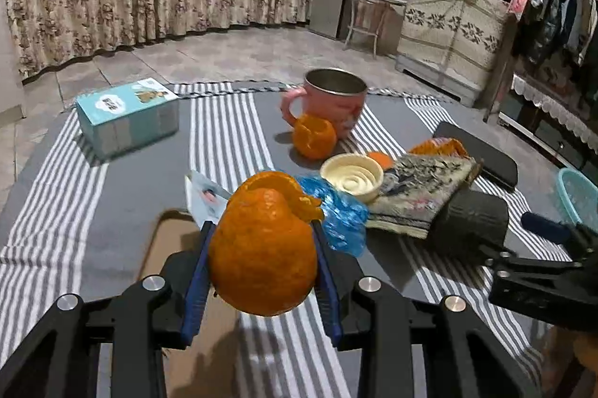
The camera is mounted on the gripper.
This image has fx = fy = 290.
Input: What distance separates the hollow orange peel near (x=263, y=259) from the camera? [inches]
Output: 3.4 in.
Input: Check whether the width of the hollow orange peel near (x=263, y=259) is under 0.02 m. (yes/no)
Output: No.
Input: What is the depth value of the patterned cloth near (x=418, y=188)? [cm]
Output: 23.6 cm.
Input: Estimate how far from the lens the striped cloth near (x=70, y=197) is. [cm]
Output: 23.3 cm.
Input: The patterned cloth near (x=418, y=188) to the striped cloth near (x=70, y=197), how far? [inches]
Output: 12.6 in.
